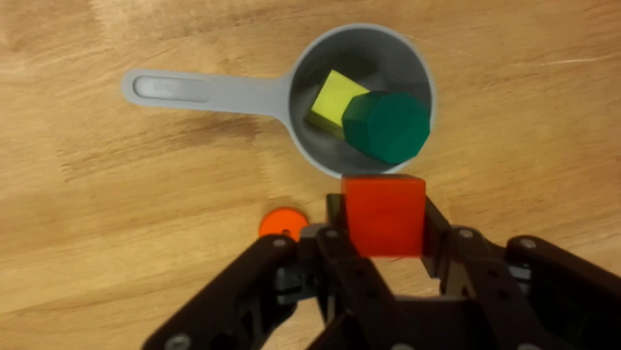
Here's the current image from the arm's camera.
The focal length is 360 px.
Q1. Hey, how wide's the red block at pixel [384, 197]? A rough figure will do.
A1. Maybe 3 cm.

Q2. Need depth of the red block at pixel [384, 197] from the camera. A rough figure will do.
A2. Maybe 15 cm.

